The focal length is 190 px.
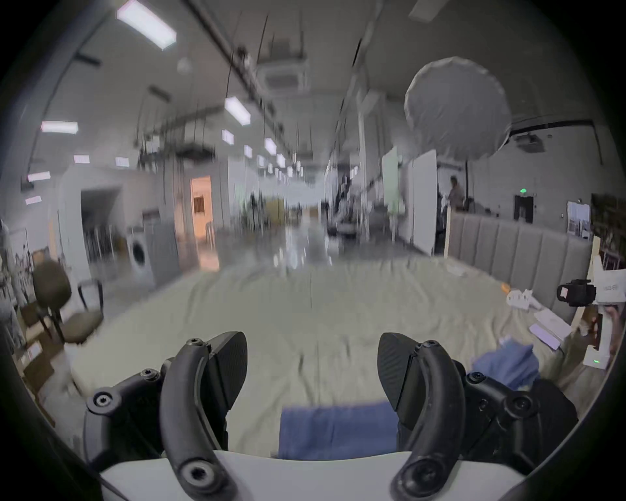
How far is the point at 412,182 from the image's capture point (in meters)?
3.14

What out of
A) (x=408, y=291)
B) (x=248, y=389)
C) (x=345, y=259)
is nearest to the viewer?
(x=248, y=389)

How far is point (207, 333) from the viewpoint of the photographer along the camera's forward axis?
0.56 m

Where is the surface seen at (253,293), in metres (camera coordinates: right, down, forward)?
(-0.303, 0.214, 0.901)

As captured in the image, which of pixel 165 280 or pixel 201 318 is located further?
pixel 165 280

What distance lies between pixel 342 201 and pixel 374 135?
2825 mm

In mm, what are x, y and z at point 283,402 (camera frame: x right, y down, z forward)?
(-67, 337, 321)

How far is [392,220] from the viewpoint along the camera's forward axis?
14.561 feet

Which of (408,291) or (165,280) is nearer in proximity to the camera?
(408,291)

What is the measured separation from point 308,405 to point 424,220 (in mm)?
3296

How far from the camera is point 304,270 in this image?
1.22 meters

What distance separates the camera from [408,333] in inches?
20.36

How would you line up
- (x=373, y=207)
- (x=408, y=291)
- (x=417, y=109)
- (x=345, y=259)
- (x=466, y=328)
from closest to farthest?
1. (x=466, y=328)
2. (x=408, y=291)
3. (x=417, y=109)
4. (x=345, y=259)
5. (x=373, y=207)

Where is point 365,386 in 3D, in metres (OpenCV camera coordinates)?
(0.122, 0.319, 0.352)

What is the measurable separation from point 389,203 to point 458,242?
3.15 m

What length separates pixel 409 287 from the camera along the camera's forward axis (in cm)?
83.8

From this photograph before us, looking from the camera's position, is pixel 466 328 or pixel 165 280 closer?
pixel 466 328

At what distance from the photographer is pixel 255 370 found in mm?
413

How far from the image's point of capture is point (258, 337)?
557 mm

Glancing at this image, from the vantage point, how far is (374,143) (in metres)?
5.03

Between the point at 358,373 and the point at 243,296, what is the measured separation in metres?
0.66

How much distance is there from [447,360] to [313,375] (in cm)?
42.4

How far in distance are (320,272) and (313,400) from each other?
0.85 meters
